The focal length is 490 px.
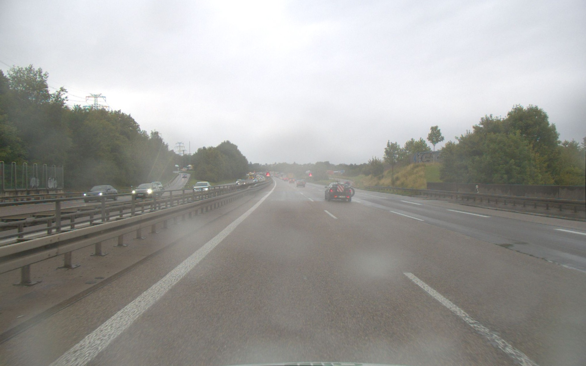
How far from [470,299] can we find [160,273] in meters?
4.96

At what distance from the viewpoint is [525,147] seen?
4506cm

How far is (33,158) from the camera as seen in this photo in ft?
187

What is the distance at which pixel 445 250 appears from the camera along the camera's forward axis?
11286 millimetres

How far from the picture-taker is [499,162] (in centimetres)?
4505

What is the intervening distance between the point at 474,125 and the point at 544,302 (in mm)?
53120

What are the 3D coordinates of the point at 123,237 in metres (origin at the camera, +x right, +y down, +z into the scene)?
(-3.85, 1.21, 10.89)

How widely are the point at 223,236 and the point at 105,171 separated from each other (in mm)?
67476

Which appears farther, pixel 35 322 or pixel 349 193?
pixel 349 193

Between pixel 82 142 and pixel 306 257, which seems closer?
pixel 306 257

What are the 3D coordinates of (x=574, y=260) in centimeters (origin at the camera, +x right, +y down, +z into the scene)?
(573, 159, 1020)

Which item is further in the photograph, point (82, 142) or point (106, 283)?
point (82, 142)

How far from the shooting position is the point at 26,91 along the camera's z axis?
180 ft

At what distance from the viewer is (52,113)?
55.4 metres

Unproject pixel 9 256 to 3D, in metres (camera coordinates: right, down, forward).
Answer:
(-3.39, 0.86, 5.80)

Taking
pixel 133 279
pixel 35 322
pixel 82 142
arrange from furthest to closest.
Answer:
1. pixel 82 142
2. pixel 133 279
3. pixel 35 322

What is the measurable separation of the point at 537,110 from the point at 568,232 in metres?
43.0

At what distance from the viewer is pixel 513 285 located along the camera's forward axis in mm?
7565

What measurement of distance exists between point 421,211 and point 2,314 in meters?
23.5

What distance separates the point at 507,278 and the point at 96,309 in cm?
635

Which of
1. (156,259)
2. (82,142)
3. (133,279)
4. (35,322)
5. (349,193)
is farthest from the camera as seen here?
(82,142)

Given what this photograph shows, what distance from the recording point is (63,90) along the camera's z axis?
57.0m

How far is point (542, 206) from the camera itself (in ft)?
94.5
